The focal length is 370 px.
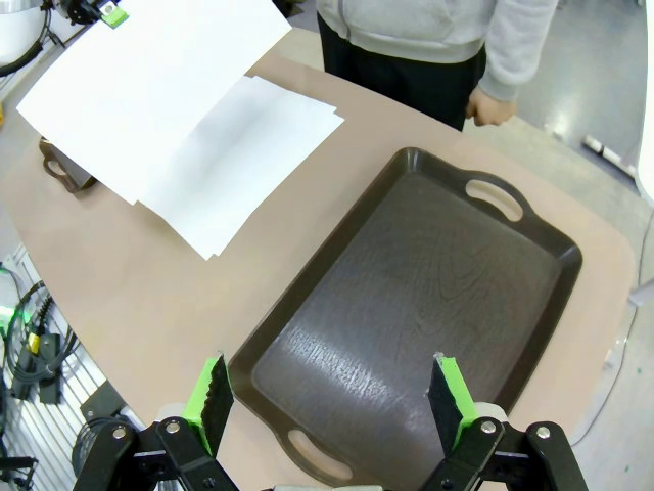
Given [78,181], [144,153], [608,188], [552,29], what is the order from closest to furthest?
[144,153], [78,181], [608,188], [552,29]

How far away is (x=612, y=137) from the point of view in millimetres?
1538

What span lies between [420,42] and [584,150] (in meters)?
1.54

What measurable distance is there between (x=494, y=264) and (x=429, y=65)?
393 millimetres

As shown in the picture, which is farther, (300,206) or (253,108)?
(253,108)

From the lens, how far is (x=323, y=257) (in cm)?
44.0

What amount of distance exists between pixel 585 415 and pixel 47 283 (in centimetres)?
170.4

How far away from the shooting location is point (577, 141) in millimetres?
1550

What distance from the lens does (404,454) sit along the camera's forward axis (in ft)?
1.18

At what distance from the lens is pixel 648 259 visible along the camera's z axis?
128.8 centimetres

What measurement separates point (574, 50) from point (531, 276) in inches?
95.01

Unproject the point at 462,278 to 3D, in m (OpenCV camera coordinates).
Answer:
(0.160, 0.027, 0.427)

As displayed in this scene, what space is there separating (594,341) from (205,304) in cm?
50.9

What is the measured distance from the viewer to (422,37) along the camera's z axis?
51.7 cm

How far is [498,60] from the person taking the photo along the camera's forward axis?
0.47m

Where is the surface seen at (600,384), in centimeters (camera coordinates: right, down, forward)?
(108.7, 51.1, 113.4)

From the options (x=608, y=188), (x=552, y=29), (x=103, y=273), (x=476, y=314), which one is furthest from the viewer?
(x=552, y=29)

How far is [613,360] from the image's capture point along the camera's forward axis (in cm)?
115.7

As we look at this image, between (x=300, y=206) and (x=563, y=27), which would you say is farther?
(x=563, y=27)

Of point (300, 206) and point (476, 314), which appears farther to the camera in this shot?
point (300, 206)

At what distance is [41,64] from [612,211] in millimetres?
4861

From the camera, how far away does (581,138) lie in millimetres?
1555

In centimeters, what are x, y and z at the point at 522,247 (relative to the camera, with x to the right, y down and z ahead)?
(24.9, -1.3, 43.2)
